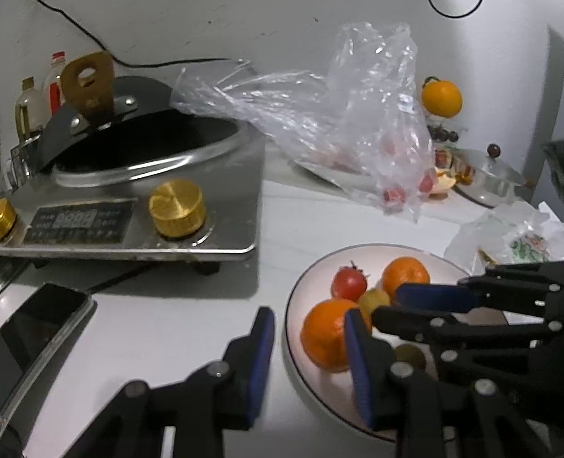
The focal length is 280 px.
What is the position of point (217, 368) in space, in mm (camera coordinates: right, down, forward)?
(-21, 42, 77)

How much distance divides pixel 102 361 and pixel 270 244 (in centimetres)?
19.9

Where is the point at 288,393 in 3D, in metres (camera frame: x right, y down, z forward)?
(0.002, 0.105, 0.158)

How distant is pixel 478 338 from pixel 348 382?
92 millimetres

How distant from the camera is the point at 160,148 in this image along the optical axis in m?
0.27

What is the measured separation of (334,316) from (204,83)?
33.9 cm

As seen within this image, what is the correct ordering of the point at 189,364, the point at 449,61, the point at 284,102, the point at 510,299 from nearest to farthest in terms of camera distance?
the point at 510,299 < the point at 189,364 < the point at 284,102 < the point at 449,61

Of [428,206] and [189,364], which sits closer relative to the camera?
[189,364]

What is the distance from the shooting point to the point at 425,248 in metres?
0.30

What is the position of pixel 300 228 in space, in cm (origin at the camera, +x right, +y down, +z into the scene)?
(2.1, 0.0, 32.3)

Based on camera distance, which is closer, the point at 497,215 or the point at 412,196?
the point at 497,215

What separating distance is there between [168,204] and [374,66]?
0.943ft

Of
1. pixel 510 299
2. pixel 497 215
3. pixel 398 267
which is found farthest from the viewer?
pixel 497 215

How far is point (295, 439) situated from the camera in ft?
0.43

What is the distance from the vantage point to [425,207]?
0.39m

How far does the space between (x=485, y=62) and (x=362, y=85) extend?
613 millimetres

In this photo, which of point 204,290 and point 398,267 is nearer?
point 398,267

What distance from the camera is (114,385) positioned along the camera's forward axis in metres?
0.15

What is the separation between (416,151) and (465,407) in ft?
1.26

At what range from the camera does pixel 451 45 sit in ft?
1.69

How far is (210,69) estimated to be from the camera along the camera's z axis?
0.38m

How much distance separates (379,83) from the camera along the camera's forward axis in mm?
307

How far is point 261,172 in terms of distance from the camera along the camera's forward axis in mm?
253
